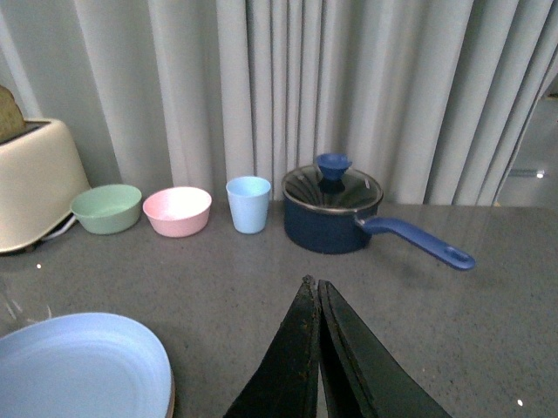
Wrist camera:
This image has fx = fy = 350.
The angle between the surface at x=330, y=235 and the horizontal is 89 deg.
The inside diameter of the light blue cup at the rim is 7.3 cm.
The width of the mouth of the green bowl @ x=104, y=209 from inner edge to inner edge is 11.9 cm.
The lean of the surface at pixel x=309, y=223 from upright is 2 deg.
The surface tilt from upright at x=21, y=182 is 7 deg.
